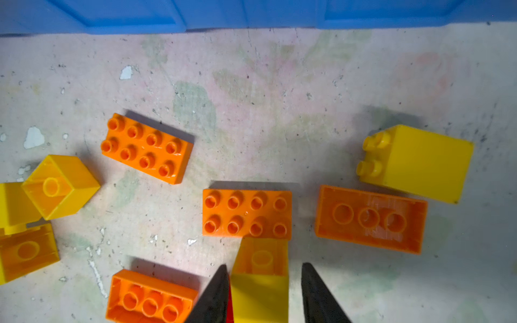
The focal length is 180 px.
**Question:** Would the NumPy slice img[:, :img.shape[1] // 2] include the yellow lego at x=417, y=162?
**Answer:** no

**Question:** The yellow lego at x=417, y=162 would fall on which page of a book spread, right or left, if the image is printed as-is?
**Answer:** right

